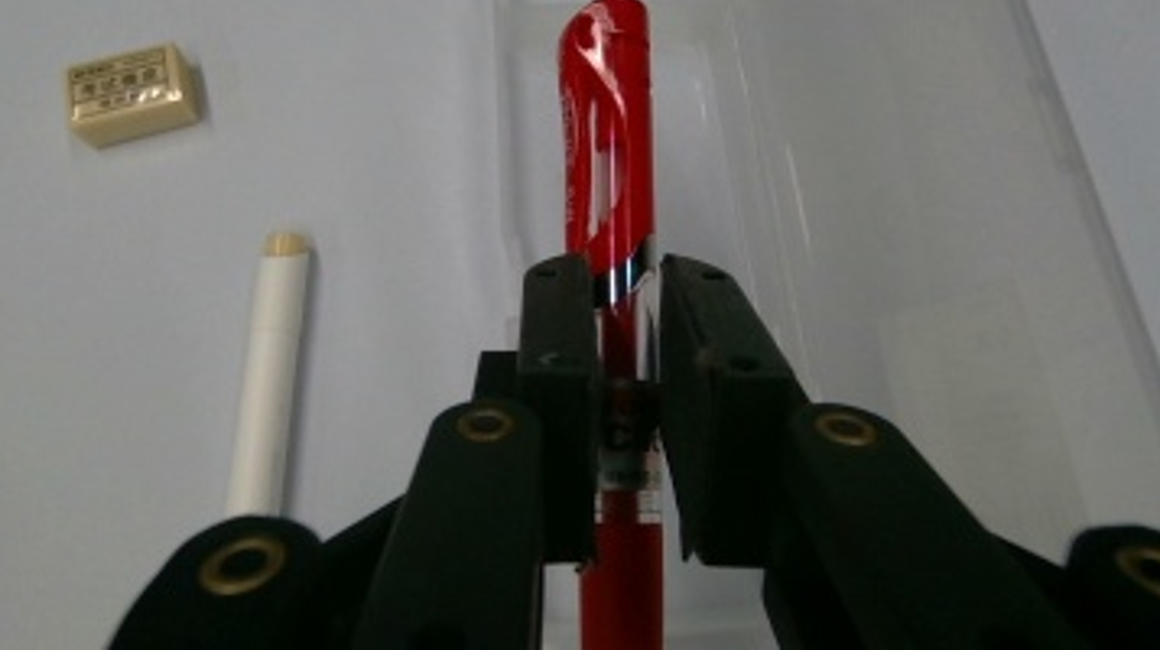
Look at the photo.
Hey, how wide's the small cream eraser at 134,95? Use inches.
0.9 in
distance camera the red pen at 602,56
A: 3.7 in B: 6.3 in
A
